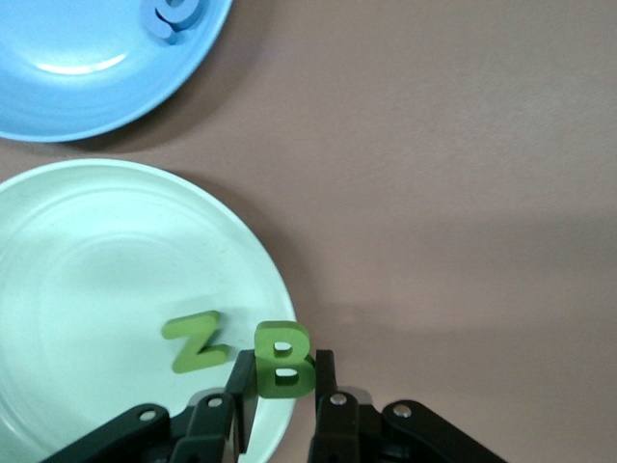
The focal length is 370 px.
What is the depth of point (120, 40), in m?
0.19
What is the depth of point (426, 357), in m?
0.21
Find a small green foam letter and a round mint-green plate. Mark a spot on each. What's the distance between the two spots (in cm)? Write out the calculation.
Small green foam letter: pixel (198, 327), depth: about 20.2 cm
Round mint-green plate: pixel (117, 248), depth: about 20.6 cm
Difference in the image plane: about 6.3 cm
Depth difference = 20.6 - 20.2 = 0.4 cm
Total distance = sqrt(difference in the image plane^2 + depth difference^2) = sqrt(6.3^2 + 0.4^2) = 6.3 cm
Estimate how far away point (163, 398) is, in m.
0.22
